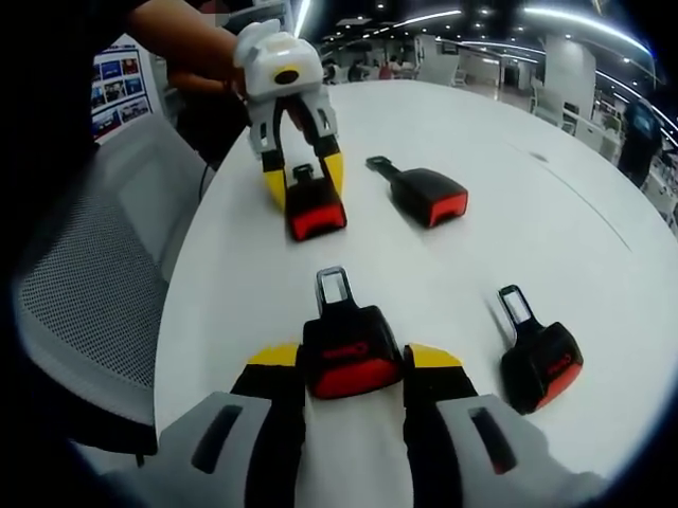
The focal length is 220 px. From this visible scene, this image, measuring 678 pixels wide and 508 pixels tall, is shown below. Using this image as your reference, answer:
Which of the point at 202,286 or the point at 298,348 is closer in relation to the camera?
the point at 298,348

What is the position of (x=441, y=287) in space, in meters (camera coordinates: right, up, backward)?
(0.072, -0.027, -0.155)

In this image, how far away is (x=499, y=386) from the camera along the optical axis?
0.095 meters

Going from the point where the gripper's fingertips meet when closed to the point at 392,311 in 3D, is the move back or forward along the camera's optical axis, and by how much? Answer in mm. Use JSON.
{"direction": "forward", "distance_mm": 22}

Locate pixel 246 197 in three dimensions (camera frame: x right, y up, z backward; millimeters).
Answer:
(-140, 77, -291)

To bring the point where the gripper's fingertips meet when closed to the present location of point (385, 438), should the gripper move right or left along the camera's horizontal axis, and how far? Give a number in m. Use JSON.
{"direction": "right", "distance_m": 0.018}

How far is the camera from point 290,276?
181mm

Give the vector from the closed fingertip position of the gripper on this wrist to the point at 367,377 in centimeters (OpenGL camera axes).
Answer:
(0.7, -0.1, 2.8)

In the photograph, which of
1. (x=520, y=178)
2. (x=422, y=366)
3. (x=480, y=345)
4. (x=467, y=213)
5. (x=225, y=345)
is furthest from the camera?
(x=520, y=178)

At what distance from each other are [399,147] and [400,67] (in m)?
4.554

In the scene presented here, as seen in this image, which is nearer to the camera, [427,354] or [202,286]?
[427,354]

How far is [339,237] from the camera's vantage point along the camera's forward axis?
207 mm

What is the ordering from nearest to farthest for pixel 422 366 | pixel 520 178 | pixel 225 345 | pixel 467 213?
pixel 422 366, pixel 225 345, pixel 467 213, pixel 520 178

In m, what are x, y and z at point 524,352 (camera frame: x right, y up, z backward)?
(0.100, -0.057, -0.084)

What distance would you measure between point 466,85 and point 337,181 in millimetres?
5040

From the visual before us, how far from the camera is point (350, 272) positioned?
0.177 m

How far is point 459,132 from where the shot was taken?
39.8 centimetres

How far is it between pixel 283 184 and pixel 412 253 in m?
0.148

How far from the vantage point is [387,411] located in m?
0.102

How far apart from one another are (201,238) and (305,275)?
0.164 meters

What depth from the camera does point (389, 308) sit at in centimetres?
15.0

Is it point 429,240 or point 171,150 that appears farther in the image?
point 171,150

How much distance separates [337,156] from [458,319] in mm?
197

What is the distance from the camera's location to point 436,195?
0.182m

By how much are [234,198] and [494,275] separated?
1.093ft

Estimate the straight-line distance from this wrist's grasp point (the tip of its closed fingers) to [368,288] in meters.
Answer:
0.053

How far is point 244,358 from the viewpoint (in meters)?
0.134
